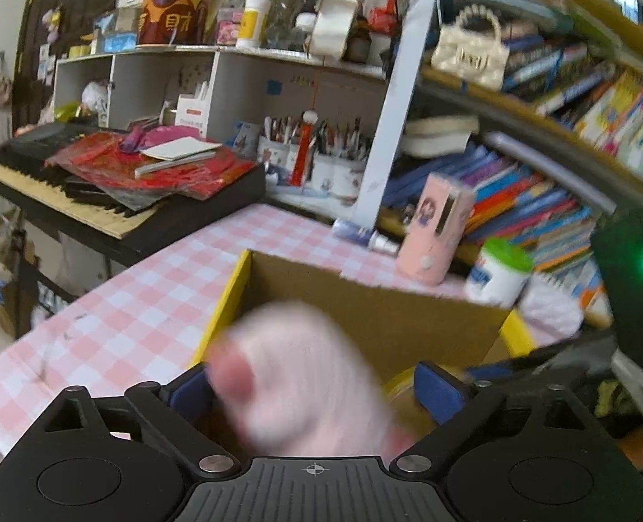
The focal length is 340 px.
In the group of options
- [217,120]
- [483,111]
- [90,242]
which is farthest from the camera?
[217,120]

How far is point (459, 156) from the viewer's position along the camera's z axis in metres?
0.586

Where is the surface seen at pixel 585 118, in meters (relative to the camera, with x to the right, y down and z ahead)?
(0.504, -0.285, 0.455)

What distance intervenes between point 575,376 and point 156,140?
2.530 ft

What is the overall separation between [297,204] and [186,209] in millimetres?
263

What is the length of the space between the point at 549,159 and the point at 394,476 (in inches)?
27.65

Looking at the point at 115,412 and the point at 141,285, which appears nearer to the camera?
the point at 115,412

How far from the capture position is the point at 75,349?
253mm

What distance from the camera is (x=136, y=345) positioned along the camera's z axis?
28.4cm

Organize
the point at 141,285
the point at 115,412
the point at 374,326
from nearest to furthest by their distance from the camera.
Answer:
1. the point at 115,412
2. the point at 374,326
3. the point at 141,285

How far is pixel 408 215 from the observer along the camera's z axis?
24.54 inches

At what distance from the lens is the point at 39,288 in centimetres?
81.1

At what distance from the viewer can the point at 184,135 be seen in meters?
0.688

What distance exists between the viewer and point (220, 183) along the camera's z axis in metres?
0.544

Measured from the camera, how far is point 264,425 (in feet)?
0.315

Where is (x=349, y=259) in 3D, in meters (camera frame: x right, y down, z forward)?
(0.045, -0.002, 0.534)

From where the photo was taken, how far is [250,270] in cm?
25.3

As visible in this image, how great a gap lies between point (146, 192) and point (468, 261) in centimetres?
55.9

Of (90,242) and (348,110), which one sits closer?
(90,242)

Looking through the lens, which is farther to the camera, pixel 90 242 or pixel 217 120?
pixel 217 120

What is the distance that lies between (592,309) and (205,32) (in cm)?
111.1

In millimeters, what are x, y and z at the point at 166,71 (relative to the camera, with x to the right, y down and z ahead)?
(-504, -633, 900)

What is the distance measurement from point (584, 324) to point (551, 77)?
19.25 inches
